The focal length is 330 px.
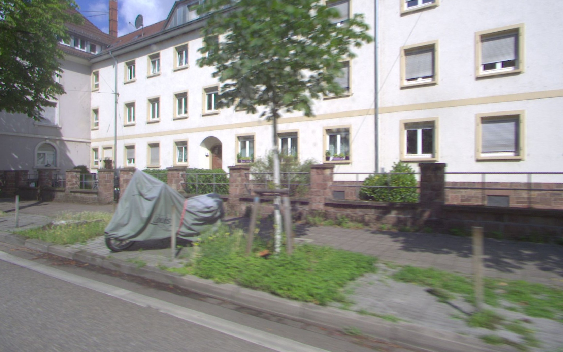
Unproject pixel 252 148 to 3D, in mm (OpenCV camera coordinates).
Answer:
(-1640, -1495, 18710)

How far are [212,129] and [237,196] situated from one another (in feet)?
32.0

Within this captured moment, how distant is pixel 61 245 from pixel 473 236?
8725mm

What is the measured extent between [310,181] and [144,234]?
5.92 metres

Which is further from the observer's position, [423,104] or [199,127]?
[199,127]

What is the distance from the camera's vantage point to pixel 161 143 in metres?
22.3

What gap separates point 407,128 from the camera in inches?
544

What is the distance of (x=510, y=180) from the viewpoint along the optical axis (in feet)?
38.5

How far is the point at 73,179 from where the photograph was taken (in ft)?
55.0

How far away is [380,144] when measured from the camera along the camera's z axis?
46.9 ft

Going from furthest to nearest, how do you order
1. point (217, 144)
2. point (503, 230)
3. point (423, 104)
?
point (217, 144), point (423, 104), point (503, 230)

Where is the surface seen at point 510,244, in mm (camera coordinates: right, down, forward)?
(4536, 1305, 6481)

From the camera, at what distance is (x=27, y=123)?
76.8ft

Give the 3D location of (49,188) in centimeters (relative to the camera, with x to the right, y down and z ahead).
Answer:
(-1231, 62, 1780)

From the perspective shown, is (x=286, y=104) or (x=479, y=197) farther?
(x=479, y=197)

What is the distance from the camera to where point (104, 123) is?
26.0 meters

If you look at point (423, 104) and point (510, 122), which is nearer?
point (510, 122)

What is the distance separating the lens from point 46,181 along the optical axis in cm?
1848

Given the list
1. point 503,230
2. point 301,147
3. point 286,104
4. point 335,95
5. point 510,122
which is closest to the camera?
point 286,104

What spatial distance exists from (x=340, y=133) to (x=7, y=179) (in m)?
20.8

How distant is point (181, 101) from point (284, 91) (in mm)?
18287

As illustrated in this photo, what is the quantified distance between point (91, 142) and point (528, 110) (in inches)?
1128

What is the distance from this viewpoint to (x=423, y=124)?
44.1 feet
